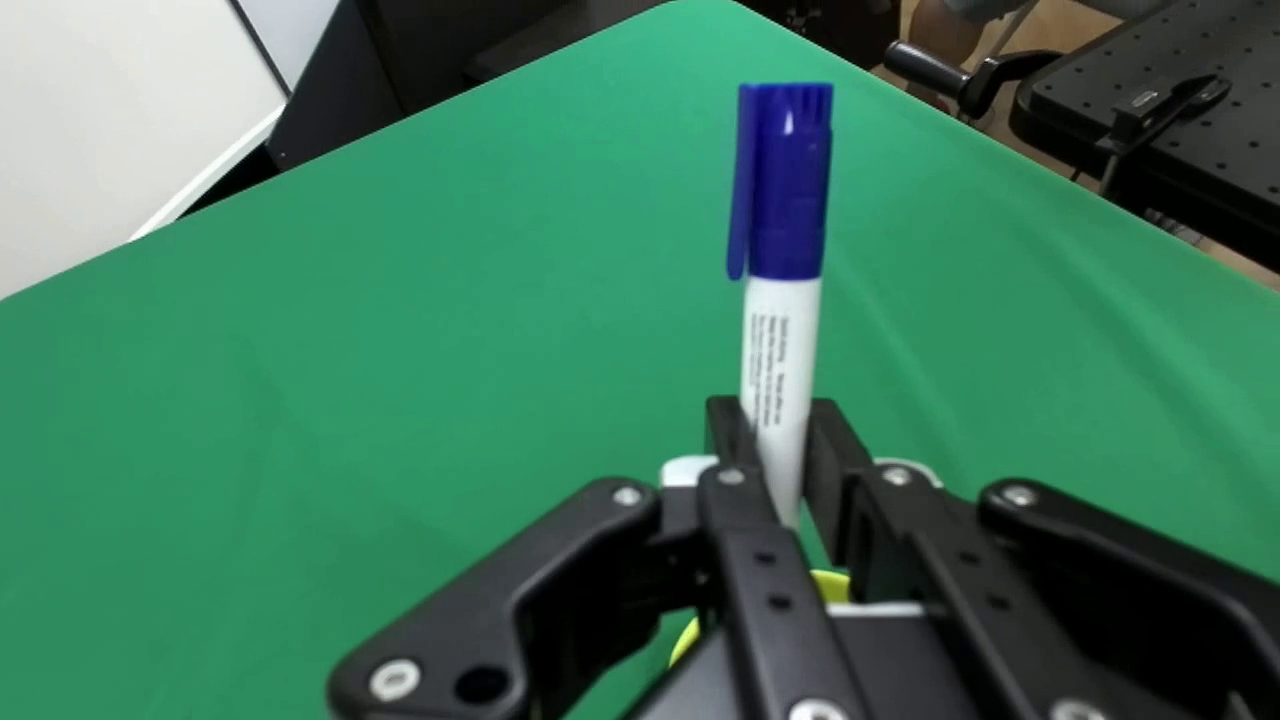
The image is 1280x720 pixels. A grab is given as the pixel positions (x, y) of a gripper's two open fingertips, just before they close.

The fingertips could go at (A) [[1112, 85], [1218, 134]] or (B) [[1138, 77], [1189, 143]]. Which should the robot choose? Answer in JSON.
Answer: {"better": "A", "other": "slips"}

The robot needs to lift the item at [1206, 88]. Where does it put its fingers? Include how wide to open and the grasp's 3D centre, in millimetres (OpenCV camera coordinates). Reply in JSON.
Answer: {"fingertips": [[1095, 115], [1206, 129]], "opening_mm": 60, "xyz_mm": [316, -151, 459]}

